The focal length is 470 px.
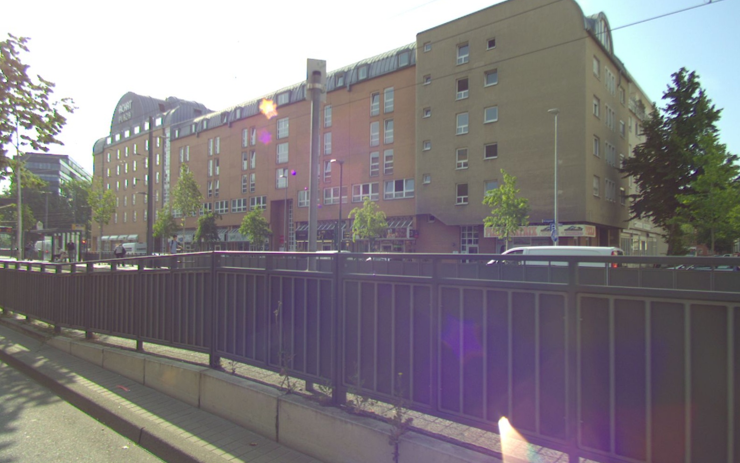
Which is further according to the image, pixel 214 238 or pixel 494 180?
pixel 214 238

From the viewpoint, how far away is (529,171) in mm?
33606

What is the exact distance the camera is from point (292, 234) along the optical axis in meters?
53.2

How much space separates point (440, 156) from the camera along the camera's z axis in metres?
38.1

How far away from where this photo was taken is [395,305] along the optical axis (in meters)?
13.0

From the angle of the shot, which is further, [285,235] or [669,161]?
[285,235]

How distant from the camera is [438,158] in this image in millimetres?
38263

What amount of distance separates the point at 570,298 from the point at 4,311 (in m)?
12.6

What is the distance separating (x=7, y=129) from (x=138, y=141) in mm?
73381

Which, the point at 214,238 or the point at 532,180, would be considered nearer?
the point at 532,180

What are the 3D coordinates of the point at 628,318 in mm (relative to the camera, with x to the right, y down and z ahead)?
(5255, 1737, 9808)

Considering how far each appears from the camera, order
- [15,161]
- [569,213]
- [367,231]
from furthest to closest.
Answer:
[367,231] > [569,213] > [15,161]

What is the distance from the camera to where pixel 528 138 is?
33710 mm

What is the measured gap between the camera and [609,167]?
36.4 m

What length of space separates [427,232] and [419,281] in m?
24.7

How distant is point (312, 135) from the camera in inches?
128

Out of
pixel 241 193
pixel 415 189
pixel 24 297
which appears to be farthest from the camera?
pixel 241 193

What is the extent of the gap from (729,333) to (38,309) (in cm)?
1172

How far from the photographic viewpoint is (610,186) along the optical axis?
3658 centimetres

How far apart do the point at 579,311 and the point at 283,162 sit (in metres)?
46.9

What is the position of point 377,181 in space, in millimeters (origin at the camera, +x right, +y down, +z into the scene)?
(583, -4463, 43103)

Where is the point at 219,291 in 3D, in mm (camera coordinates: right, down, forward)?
(-5760, 2224, 17521)

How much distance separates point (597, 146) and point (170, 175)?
187 ft
